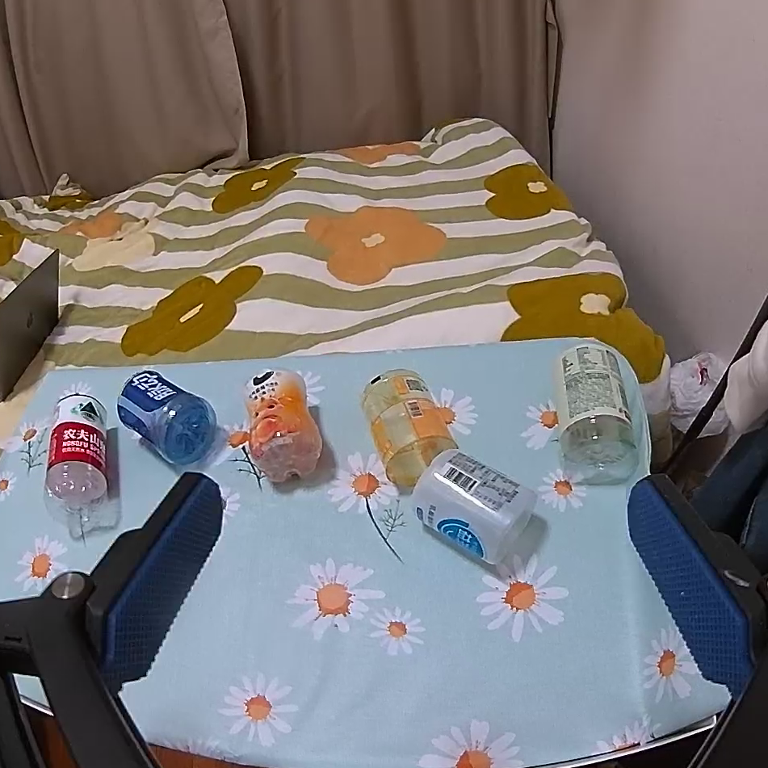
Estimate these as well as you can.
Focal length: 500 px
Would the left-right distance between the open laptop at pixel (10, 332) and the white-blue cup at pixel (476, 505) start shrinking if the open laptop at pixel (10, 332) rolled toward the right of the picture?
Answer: yes
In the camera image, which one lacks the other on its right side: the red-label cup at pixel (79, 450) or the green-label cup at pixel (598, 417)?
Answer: the green-label cup
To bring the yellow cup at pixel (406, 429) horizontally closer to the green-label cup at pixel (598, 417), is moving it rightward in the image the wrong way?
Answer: no
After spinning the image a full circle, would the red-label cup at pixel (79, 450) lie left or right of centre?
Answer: left
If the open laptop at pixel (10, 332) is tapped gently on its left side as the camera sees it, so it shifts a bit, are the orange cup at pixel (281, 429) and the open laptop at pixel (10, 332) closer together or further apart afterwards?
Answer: closer together
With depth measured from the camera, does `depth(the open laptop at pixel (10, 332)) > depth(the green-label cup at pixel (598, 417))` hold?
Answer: yes
